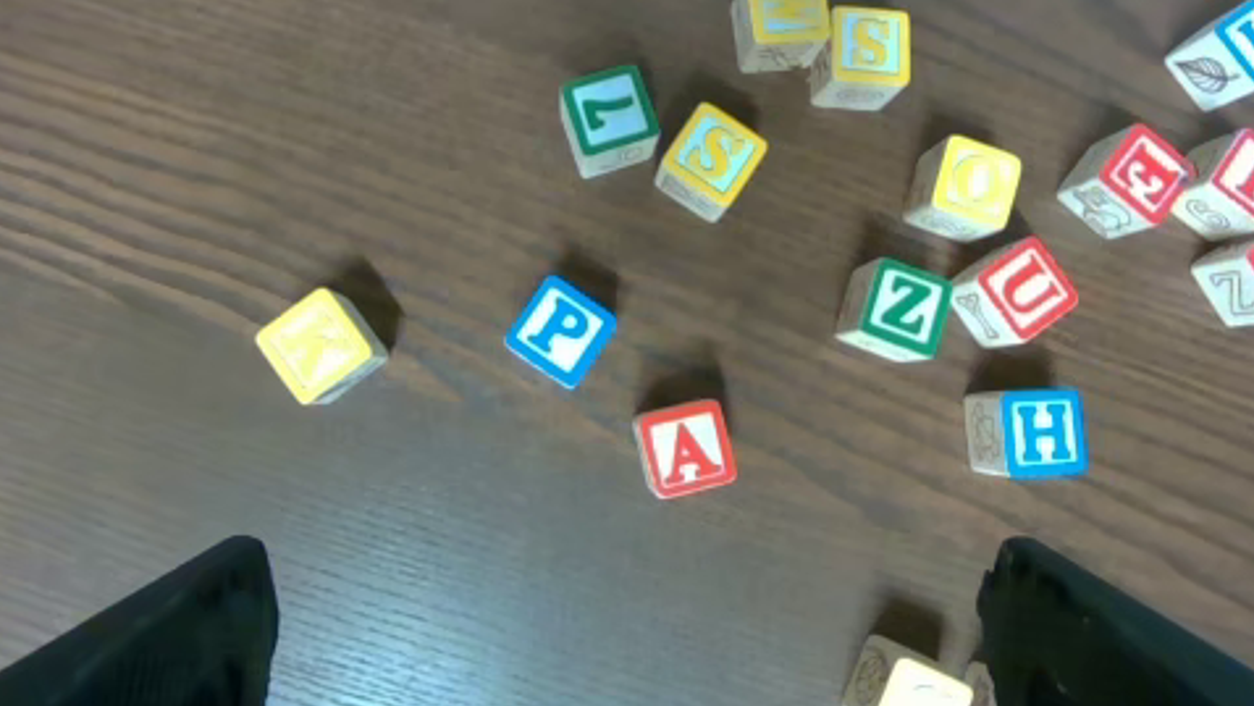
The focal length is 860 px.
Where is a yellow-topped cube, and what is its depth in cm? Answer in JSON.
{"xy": [964, 171], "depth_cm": 32.0}
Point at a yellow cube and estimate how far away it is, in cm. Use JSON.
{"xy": [712, 158], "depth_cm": 31.4}
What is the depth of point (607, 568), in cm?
32.1
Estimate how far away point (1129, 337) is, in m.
0.347
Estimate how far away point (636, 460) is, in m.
0.327
